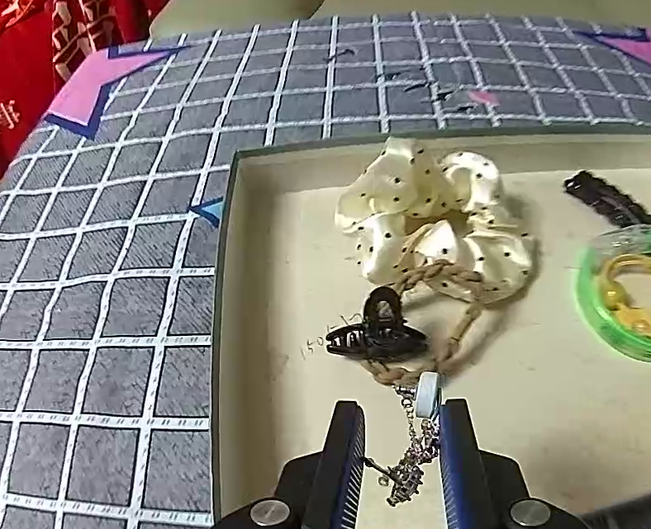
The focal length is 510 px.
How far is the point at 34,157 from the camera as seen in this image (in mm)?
362

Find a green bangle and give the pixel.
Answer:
(582, 289)

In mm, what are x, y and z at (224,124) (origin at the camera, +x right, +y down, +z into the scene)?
(-76, -102, 360)

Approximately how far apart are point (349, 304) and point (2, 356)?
7.88 inches

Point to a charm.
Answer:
(410, 463)

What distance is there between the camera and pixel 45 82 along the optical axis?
87.5 cm

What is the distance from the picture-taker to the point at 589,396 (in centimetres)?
19.8

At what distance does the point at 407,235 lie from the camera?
233 millimetres

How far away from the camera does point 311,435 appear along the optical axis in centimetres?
20.3

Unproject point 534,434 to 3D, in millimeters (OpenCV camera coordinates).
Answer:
(86, 71, 191)

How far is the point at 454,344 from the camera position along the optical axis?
0.207 m

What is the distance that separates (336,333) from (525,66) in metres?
0.310

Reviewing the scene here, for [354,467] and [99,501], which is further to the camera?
[99,501]

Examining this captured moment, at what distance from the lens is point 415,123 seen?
0.340 m

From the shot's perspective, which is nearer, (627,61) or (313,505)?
(313,505)

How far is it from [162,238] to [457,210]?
0.547 ft

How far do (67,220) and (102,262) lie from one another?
0.059 m

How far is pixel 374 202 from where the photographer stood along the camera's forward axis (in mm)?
237

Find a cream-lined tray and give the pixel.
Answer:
(562, 429)

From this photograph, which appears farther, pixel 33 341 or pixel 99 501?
pixel 33 341

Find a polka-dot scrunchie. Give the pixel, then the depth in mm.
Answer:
(439, 208), 240 mm
